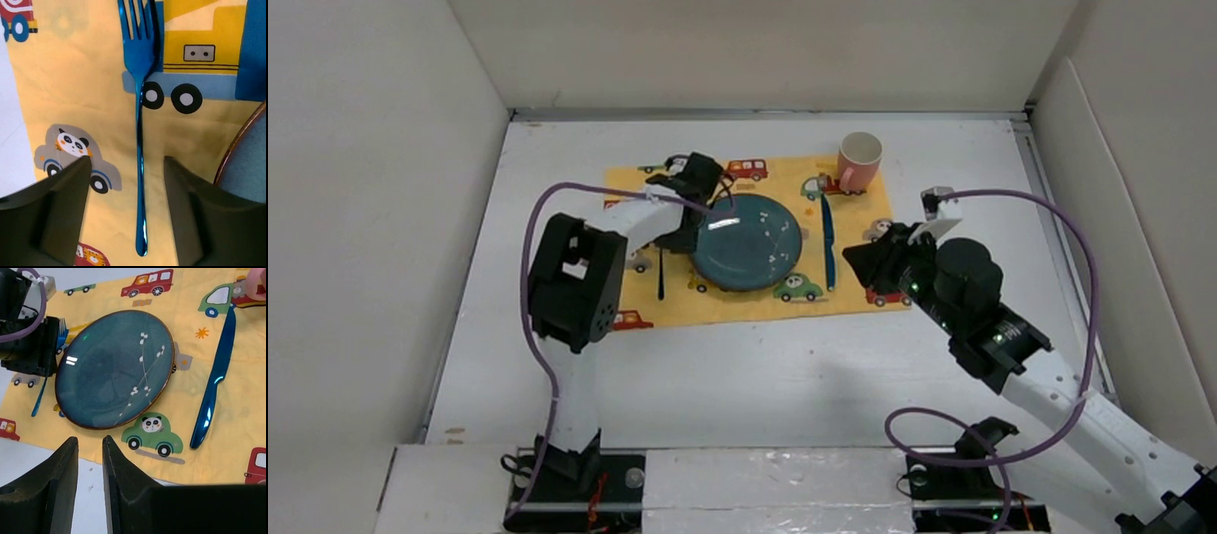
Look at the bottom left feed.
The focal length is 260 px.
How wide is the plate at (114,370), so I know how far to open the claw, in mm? 210 millimetres
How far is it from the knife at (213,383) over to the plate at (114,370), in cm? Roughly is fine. 16 centimetres
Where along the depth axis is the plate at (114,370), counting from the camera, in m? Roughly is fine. 0.43 metres
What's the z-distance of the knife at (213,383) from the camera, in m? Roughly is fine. 0.34 metres
